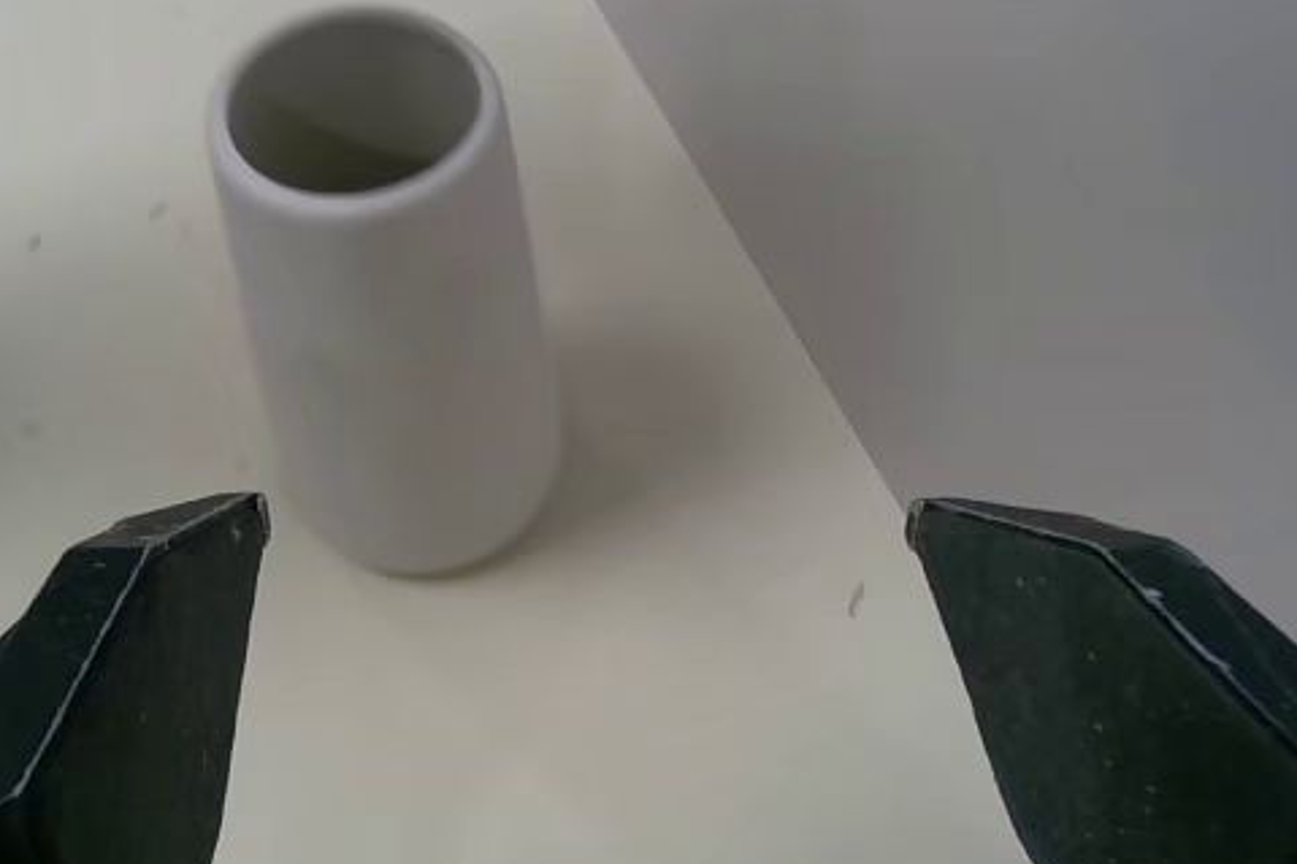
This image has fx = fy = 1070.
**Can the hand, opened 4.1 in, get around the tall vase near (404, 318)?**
yes

